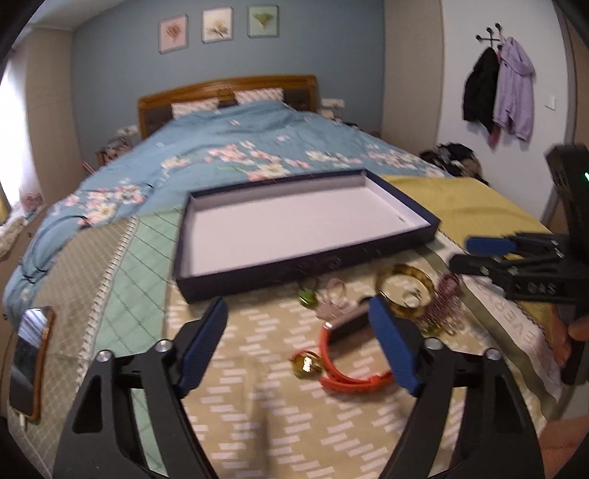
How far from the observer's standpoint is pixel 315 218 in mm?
303

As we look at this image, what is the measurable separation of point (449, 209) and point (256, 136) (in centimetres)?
107.6

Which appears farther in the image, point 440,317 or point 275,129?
point 275,129

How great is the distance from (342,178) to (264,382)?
1.095 feet

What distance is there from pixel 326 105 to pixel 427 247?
2.425 meters

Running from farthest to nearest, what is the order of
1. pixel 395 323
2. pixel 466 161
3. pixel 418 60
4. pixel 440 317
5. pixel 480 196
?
1. pixel 418 60
2. pixel 466 161
3. pixel 480 196
4. pixel 440 317
5. pixel 395 323

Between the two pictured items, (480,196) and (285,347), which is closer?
(285,347)

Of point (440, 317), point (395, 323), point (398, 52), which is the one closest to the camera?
point (395, 323)

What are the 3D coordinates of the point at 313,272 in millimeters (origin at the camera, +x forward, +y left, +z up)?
(215, -18, -31)

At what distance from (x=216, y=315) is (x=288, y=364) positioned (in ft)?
0.273

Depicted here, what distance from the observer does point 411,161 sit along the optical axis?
2.803 feet

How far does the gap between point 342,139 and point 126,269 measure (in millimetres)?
1151

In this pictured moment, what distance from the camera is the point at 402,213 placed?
31.4 cm

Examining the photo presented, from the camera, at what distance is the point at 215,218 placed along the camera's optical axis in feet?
1.015

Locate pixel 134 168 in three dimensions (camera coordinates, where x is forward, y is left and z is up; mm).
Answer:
(878, 780, 343)

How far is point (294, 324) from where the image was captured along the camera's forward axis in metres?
0.177

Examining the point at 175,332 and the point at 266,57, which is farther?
the point at 266,57

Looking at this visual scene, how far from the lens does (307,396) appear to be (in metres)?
0.127

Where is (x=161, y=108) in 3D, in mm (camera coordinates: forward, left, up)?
(1696, 1304, 1265)

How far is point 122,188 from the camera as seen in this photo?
72.6cm

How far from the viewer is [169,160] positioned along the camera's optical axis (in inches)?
31.37

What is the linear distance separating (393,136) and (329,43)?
128.7cm

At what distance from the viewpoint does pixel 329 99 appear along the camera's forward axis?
7.052 feet
